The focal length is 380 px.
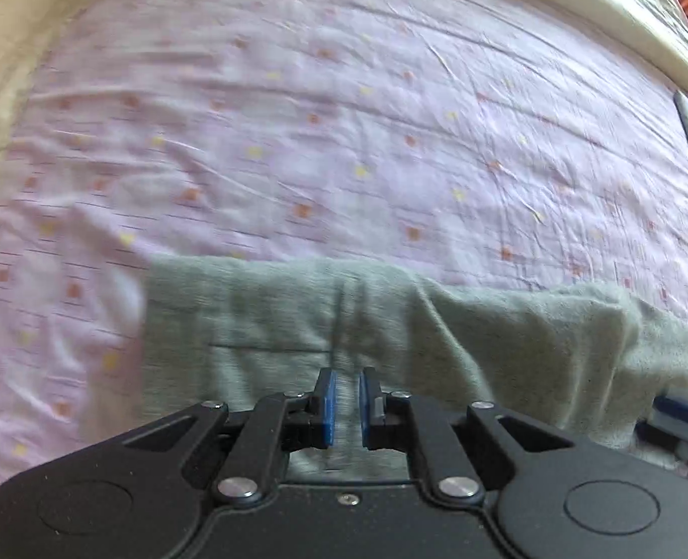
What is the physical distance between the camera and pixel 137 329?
0.216 m

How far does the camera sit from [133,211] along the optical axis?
0.237 m

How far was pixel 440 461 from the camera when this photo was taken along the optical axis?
0.065 metres

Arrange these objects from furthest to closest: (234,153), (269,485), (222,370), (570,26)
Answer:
(570,26), (234,153), (222,370), (269,485)

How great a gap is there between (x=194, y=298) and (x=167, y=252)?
78 mm

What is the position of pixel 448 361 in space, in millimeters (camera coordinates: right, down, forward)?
(56, 44, 192)

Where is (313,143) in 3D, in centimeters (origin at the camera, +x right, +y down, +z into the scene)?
(-2.3, -10.4, 27.3)

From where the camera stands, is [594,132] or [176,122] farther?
[594,132]

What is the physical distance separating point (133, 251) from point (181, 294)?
87 mm

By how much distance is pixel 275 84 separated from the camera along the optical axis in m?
0.287

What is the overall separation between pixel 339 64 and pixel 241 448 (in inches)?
13.06

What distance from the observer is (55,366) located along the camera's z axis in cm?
19.9

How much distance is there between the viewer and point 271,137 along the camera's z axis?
270mm

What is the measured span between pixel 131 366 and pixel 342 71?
29.3 centimetres

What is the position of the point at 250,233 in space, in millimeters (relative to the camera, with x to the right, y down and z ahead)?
(-63, -31, 246)

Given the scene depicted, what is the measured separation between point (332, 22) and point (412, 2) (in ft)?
0.422

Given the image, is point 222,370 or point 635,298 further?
point 635,298

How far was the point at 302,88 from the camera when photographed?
28.9cm

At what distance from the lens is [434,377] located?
19.1 cm

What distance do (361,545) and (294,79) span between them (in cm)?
32.8

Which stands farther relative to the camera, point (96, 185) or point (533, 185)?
point (533, 185)

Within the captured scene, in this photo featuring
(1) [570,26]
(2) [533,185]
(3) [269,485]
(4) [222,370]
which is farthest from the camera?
(1) [570,26]

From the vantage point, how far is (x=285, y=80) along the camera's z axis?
0.951 ft
